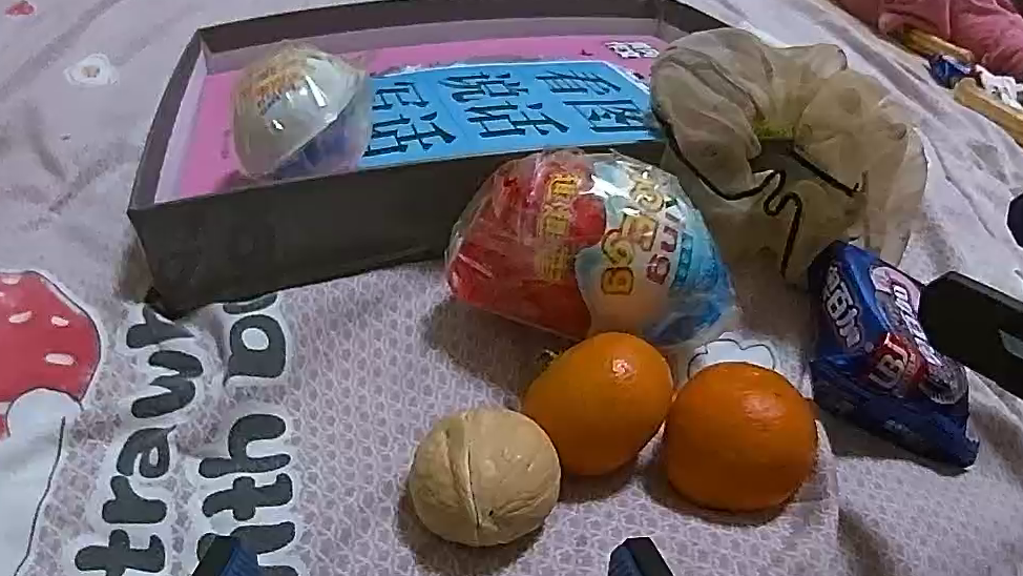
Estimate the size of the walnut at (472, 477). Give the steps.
Real size ≈ 3.2 cm
Edge pixels: (408, 477), (561, 477)
Size in the image = 561 − 408 = 153 px
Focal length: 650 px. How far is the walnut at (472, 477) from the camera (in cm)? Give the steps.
Distance from the camera = focal length × real size ÷ size in the image = 650 × 3.2 ÷ 153 = 13.6 cm
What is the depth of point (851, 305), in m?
0.161
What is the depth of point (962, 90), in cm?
37.4
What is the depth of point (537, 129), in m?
0.258
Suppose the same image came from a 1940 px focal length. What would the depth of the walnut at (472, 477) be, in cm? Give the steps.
Distance from the camera = focal length × real size ÷ size in the image = 1940 × 3.2 ÷ 153 = 40.6 cm
